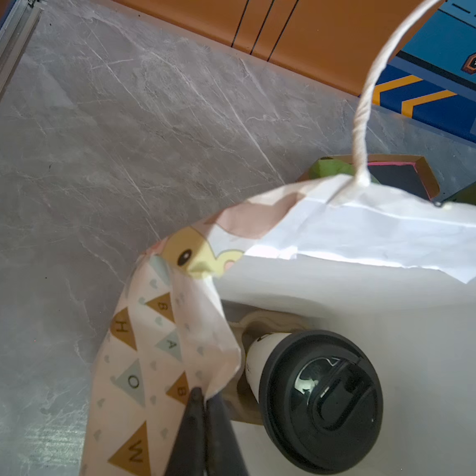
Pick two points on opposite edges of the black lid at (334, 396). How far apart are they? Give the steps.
True size: about 9.0 cm
Edges: (262, 421), (379, 382)
Size in pixels = sqrt((379 - 262)^2 + (421 - 382)^2) = 123 px
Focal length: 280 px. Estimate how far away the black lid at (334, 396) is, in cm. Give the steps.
Depth = focal length * true size / size in pixels = 280 * 9.0 / 123 = 20.5 cm
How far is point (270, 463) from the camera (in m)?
0.230
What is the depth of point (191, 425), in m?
0.075
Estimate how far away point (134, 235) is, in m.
0.335
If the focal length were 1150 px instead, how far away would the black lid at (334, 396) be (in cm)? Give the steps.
Depth = focal length * true size / size in pixels = 1150 * 9.0 / 123 = 84.1 cm
